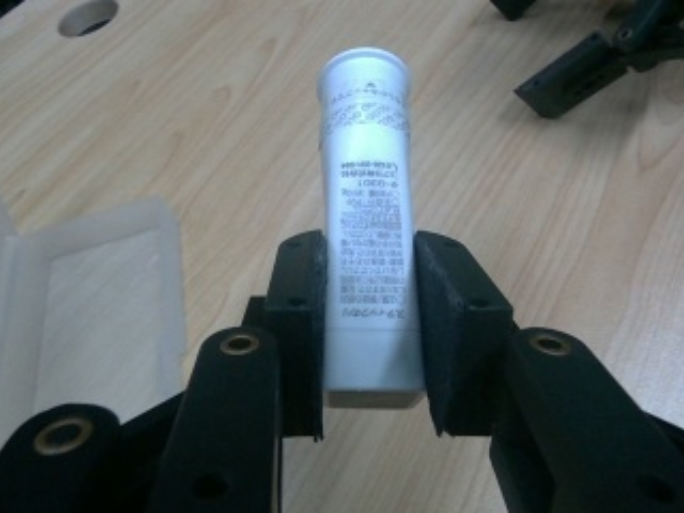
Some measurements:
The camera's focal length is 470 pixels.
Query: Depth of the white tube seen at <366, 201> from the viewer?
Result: 10.5 cm
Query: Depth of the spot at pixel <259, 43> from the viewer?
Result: 29.5 cm
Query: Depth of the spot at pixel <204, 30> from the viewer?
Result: 31.2 cm
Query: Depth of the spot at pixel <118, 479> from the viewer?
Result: 6.0 cm
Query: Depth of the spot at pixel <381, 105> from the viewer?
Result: 12.0 cm
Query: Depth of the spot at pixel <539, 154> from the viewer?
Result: 21.7 cm
